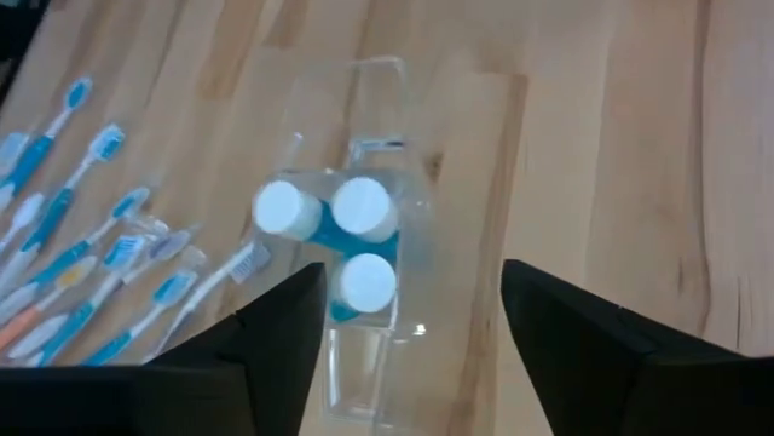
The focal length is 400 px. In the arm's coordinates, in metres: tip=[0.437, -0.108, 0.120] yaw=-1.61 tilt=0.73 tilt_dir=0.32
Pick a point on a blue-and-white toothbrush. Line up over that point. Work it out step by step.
Blue-and-white toothbrush: at (109, 139)
Spot straight below the gripper: (468, 312)
Gap right in the picture ≈ -0.290 m
Gap up in the picture ≈ 0.145 m
Picture right, in the arm's axes = (cos(yaw), sin(yaw)) = (cos(-1.61), sin(-1.61)) = (-0.039, -0.999)
Picture up, in the arm's axes = (-sin(yaw), cos(yaw)) = (0.999, -0.039)
Move = gap right × picture right + gap up × picture up = -0.290 × (-0.039, -0.999) + 0.145 × (0.999, -0.039) = (0.156, 0.284) m
Goal = tip + move = (0.437, -0.108) + (0.156, 0.284) = (0.593, 0.176) m
Distance to move = √(0.156² + 0.284²) = 0.324 m
Lined up already (within 0.02 m)? 0.324 ≥ 0.02, so no
